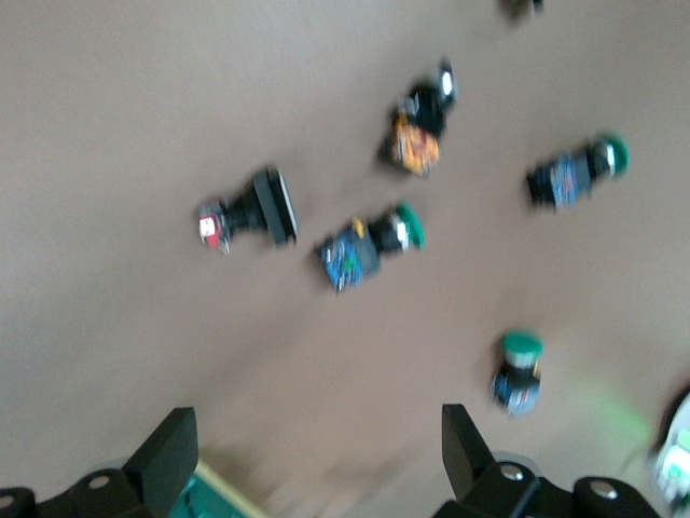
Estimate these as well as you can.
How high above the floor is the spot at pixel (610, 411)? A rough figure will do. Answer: Its height is 0 inches.
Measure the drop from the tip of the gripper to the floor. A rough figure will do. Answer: I'd estimate 7 inches.
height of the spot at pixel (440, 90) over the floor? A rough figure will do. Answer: It's 1 inch up.
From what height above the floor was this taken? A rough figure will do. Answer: It's 12 inches up.
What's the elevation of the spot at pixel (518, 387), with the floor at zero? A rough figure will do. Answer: It's 1 inch up.
